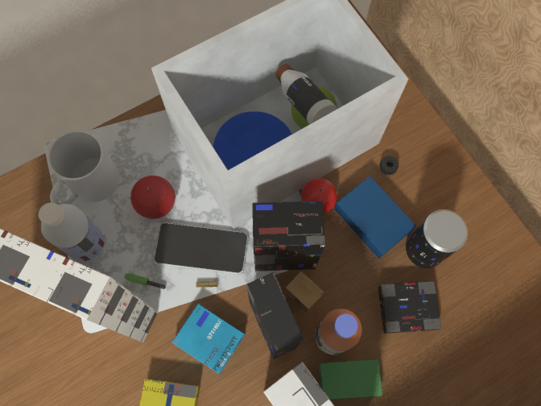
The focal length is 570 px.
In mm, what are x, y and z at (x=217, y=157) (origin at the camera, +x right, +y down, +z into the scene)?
(-69, -60, 750)

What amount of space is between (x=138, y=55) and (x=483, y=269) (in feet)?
4.349

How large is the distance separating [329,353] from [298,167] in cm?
28.7

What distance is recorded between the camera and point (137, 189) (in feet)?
2.964

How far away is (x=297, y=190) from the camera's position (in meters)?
0.964

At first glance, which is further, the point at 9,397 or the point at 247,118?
the point at 247,118

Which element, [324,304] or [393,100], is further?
[324,304]

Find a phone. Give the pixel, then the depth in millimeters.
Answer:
[201,248], 928 millimeters

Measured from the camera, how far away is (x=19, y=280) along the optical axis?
621 mm

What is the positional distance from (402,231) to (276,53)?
0.355m

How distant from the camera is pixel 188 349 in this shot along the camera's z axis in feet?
2.818

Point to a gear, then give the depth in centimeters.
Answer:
(387,168), 96.9 centimeters

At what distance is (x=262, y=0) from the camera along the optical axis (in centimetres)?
190.6

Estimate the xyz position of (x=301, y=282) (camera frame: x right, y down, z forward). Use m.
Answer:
(0.049, 0.124, 0.885)

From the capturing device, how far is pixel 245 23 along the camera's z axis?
81.7 cm

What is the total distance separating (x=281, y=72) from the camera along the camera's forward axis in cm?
93.0

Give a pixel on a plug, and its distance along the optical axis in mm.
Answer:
(142, 280), 907 mm

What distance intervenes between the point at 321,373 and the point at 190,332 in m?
0.208

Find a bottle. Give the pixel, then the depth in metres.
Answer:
(72, 232), 0.807 metres

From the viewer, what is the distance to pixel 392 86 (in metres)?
0.787

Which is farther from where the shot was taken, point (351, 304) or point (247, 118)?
point (247, 118)
